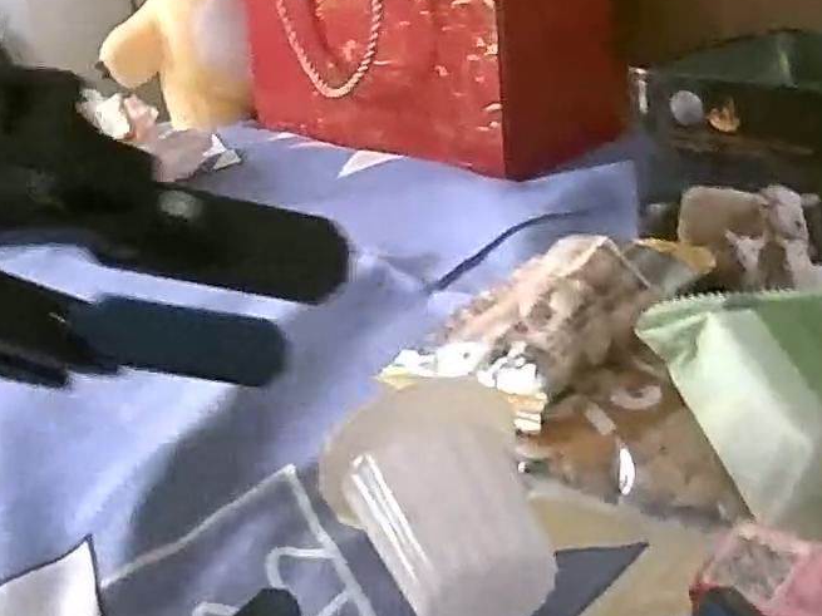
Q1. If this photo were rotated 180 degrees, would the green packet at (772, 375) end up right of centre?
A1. no

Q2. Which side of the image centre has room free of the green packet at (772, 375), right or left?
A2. left

